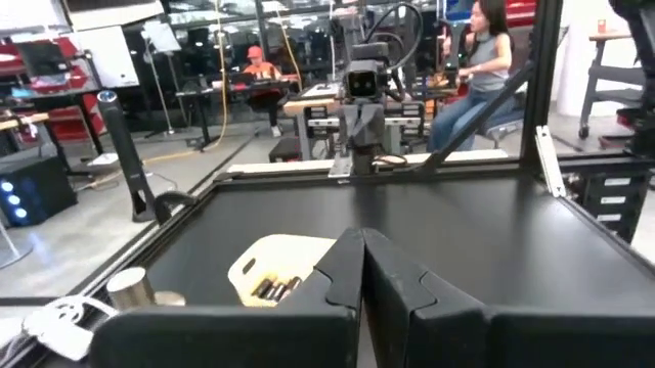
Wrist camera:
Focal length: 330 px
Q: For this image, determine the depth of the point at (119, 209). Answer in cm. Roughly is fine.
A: about 311 cm
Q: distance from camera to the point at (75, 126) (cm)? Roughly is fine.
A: about 397 cm
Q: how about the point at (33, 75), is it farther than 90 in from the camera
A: yes
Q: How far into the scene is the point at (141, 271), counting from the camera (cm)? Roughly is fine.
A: about 45 cm
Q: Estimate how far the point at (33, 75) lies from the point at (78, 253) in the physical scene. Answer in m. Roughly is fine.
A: about 2.24 m
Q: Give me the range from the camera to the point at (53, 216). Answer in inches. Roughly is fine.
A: about 121 in
